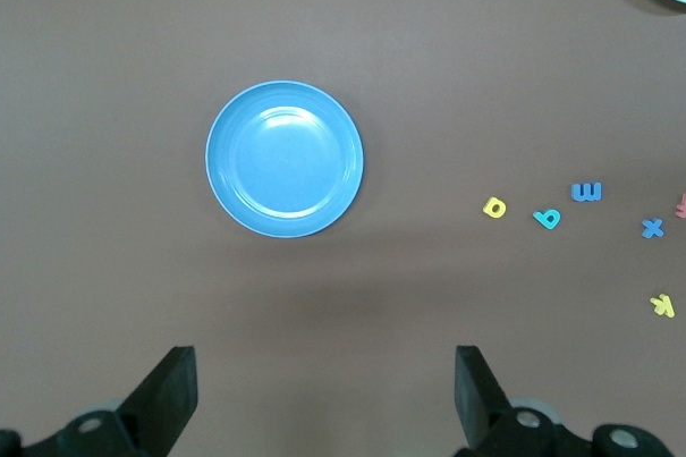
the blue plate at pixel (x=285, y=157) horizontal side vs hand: Left.
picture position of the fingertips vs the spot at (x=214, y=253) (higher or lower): Lower.
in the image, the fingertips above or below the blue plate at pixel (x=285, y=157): Below.
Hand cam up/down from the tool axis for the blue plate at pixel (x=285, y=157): Up.
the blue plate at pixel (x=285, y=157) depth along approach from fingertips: 16 in.
